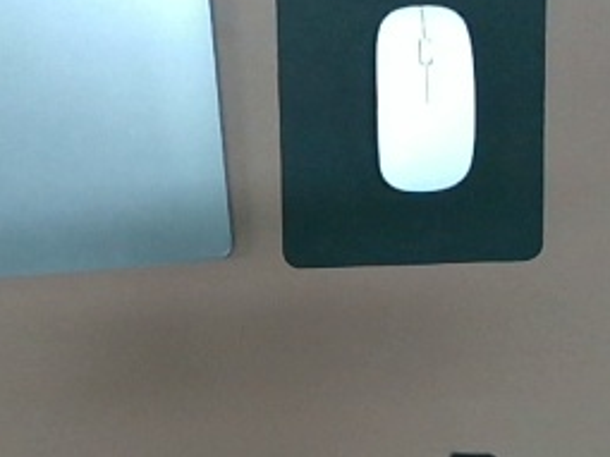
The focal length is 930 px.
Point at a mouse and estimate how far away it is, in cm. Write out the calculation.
Position in the image: (427, 92)
Edge pixels: (425, 5), (425, 192)
Size in pixels = 192 - 5 = 187 px
Physical size ≈ 11.5 cm
Depth = focal length · physical size / size in pixels = 930 · 11.5 / 187 = 57.2 cm
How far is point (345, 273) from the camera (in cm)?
58.5
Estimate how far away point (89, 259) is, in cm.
57.5
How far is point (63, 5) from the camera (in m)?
0.550
